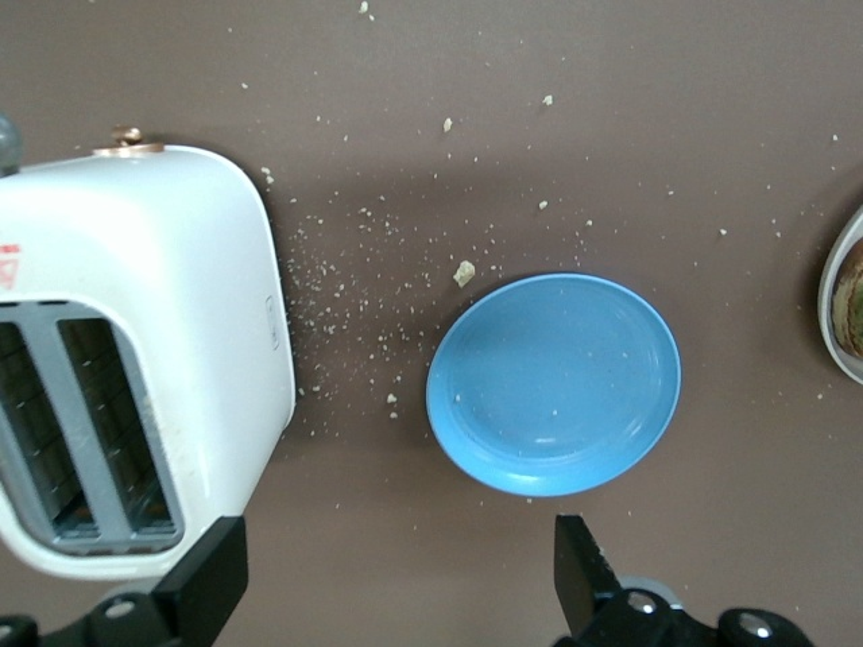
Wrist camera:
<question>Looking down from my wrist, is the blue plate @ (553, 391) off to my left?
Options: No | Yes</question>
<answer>No</answer>
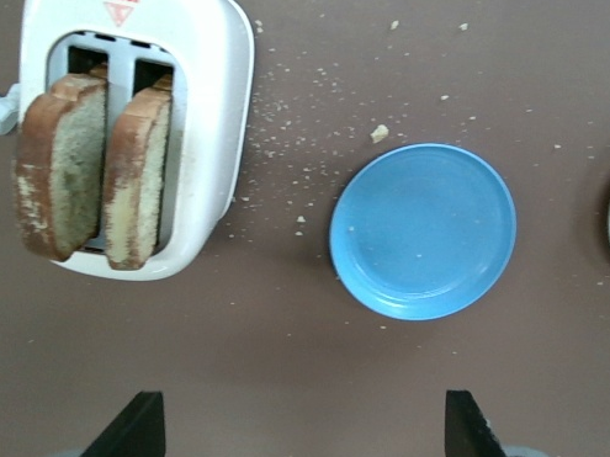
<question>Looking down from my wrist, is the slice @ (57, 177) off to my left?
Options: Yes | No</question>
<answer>Yes</answer>
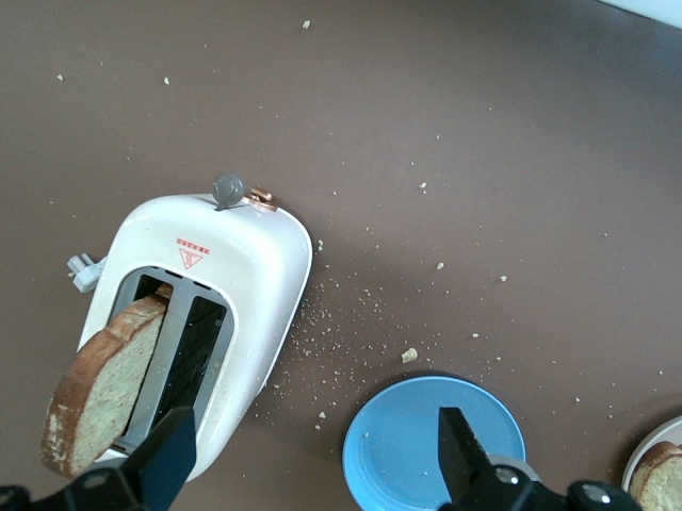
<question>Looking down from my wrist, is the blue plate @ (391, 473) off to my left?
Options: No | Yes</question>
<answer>No</answer>
